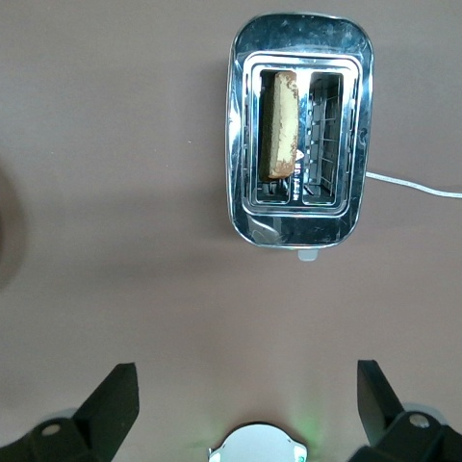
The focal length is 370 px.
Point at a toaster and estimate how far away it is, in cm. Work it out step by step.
Location: (299, 221)
Edges: (226, 128), (369, 134)
Size in pixels = √((369 − 226)² + (134 − 128)²) = 143 px
True size ≈ 15.3 cm
Depth = focal length × true size ÷ size in pixels = 370 × 15.3 ÷ 143 = 39.6 cm
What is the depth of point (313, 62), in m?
0.376
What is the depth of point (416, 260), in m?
0.627
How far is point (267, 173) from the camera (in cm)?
42.7
